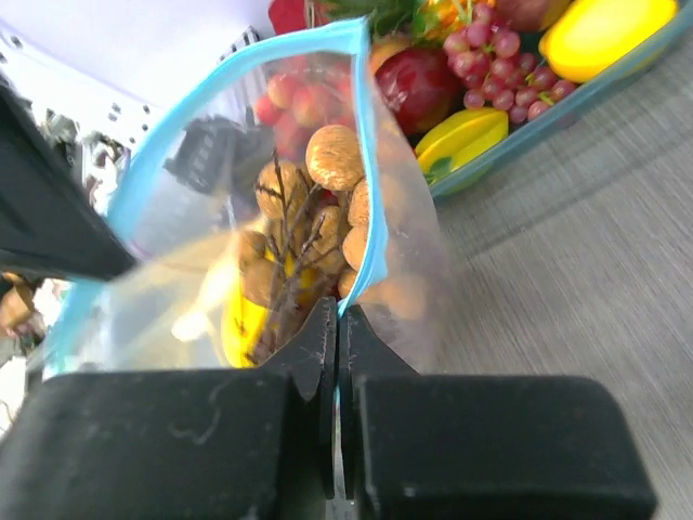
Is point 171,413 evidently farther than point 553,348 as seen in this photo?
No

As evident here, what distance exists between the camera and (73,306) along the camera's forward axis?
0.519 ft

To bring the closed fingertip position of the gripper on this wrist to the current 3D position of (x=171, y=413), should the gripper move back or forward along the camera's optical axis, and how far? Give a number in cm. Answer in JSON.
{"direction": "back", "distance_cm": 11.6}

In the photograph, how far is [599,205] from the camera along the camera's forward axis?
33.6 cm

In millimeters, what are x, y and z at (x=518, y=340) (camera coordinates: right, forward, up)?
(141, 350, -67)

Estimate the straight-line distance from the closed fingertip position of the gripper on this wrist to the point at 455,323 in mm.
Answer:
258

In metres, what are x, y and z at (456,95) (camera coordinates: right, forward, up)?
(0.098, 0.382, 0.148)

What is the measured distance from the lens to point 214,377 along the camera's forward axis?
35 mm

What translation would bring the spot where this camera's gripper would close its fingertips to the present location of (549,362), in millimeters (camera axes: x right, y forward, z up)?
(161, 183, -63)

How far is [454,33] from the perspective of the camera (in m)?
0.34

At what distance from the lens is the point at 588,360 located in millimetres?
317

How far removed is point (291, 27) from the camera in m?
0.59

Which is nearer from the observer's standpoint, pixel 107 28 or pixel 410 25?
pixel 410 25

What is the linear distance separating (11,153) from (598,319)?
1.186ft

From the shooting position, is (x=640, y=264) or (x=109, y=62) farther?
(x=109, y=62)

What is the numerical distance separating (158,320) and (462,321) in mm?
273

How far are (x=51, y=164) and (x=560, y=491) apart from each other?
0.18 meters

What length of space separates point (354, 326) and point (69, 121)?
1387mm

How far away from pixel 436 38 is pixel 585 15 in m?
0.12

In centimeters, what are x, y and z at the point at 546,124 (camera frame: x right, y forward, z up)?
(14.1, 30.1, 9.7)

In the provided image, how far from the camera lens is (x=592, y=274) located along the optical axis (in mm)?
328

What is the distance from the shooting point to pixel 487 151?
0.32m

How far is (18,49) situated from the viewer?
365 mm

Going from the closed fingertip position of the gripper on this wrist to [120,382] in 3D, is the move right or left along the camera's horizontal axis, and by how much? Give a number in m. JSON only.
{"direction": "left", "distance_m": 0.016}

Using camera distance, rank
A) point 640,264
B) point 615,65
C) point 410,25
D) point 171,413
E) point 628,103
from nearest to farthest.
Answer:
point 171,413, point 615,65, point 640,264, point 628,103, point 410,25

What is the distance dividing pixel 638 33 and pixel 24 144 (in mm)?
366

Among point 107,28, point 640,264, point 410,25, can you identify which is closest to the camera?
point 640,264
